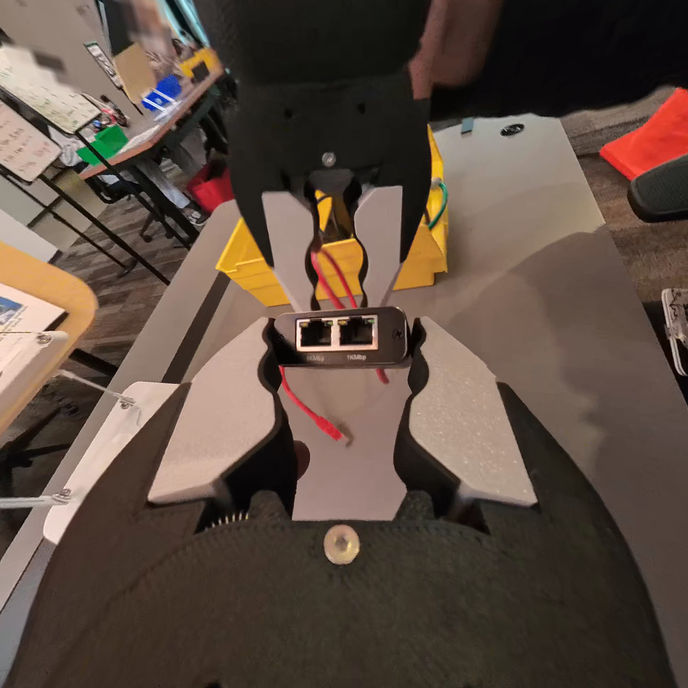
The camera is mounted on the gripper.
The z-distance from the camera to the switch seen at column 345, row 337 is 11.2 cm.
Checking the point at column 362, row 48 against the point at column 538, row 358, the farther from the camera turns out to be the point at column 538, row 358.
From the viewpoint of this photo, the grey table seen at column 521, row 297 is 32.0 cm away.
